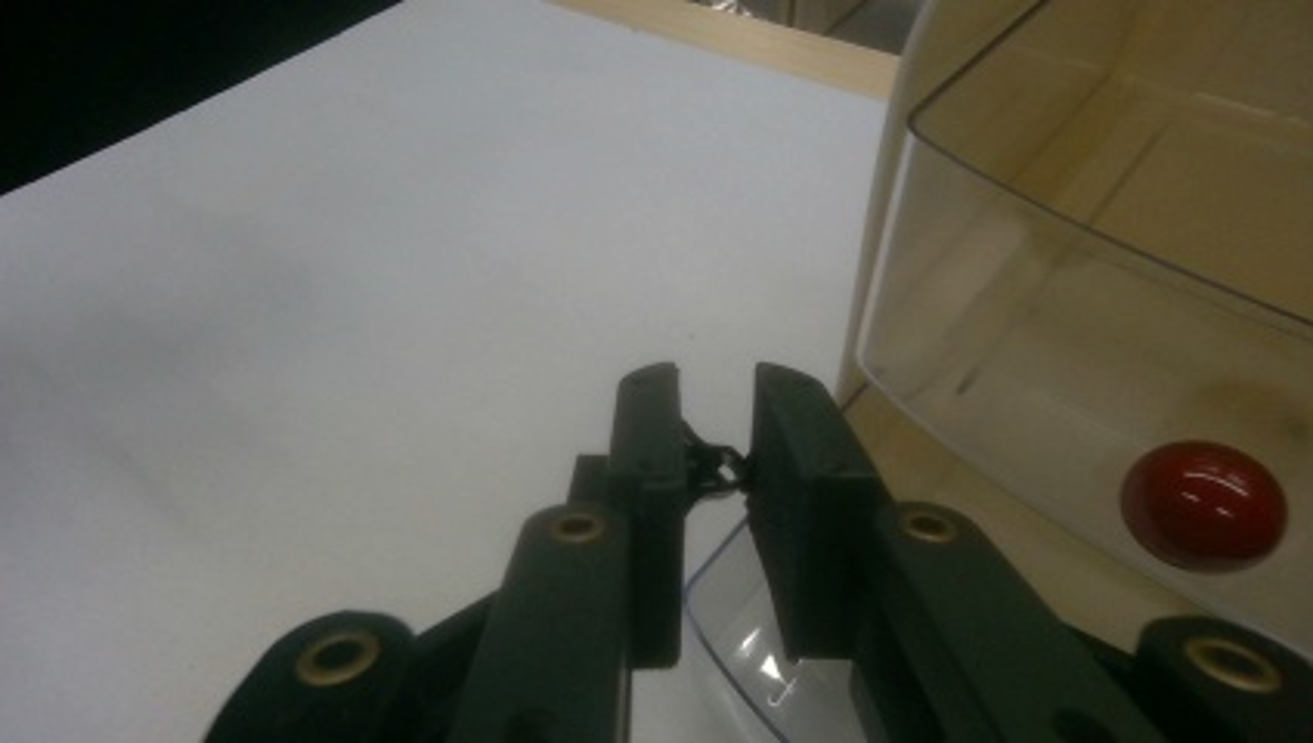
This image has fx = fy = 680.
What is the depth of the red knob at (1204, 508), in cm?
8.9
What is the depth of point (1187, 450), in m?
0.09
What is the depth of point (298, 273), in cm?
34.2
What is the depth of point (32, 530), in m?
0.26
